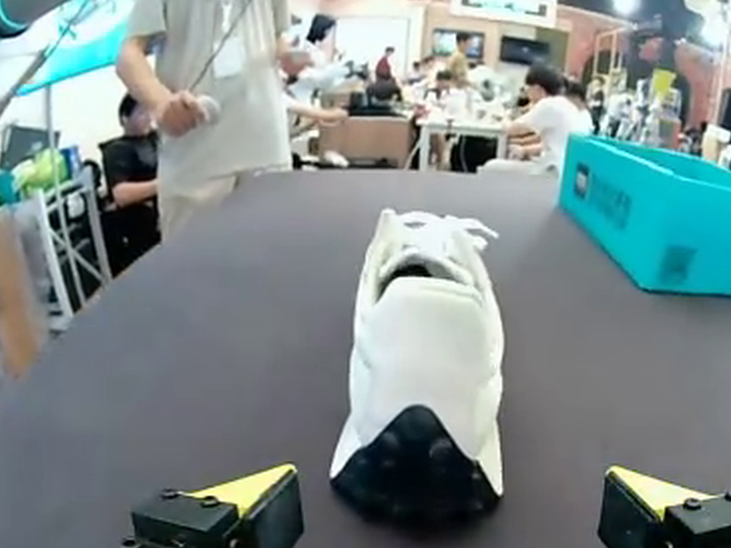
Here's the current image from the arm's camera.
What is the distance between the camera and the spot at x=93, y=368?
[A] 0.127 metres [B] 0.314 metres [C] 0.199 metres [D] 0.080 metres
B
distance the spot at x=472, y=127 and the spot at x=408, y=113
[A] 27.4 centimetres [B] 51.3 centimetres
B
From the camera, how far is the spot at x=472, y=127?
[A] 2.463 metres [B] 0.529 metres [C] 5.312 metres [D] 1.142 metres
A
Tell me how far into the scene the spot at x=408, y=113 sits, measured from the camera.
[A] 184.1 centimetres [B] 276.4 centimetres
B
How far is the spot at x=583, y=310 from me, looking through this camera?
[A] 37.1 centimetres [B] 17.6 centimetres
A
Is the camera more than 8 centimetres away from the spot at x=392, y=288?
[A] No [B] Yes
B
